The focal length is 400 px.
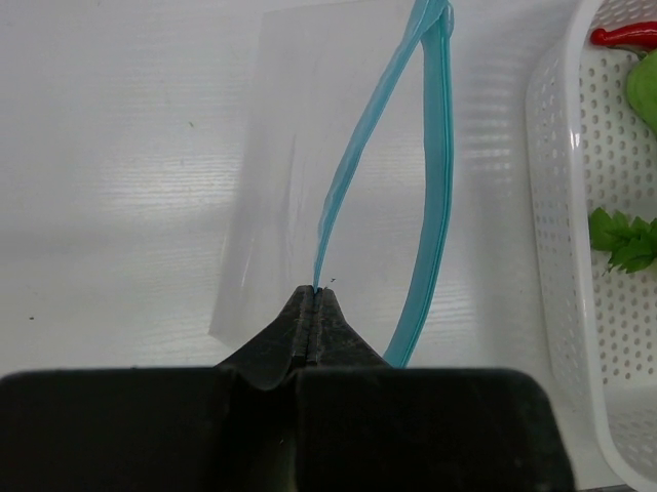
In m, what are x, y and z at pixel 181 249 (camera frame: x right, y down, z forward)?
(-0.112, -0.002, 0.299)

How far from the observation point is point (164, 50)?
281 mm

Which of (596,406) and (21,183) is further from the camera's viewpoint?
(21,183)

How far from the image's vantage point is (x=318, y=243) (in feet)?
1.01

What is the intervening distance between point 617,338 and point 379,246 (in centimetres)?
22.2

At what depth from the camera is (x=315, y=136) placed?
11.73 inches

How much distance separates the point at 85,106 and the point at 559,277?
14.03 inches

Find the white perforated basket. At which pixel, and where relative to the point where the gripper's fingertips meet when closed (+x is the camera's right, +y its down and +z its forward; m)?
(559,256), offset (0.164, -0.013, 0.127)

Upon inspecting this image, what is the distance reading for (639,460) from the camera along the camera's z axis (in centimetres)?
28.5

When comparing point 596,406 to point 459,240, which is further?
point 459,240

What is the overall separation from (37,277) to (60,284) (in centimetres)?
1.6

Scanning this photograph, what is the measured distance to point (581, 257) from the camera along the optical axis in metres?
0.24

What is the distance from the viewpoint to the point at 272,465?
0.06 metres

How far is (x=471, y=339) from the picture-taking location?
331mm

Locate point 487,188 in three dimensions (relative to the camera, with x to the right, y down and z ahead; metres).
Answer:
(0.123, -0.050, 0.315)

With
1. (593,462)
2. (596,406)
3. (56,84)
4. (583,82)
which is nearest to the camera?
(596,406)

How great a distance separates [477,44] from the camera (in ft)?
0.98

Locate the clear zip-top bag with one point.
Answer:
(308, 173)

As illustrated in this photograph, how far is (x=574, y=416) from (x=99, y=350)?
400 mm
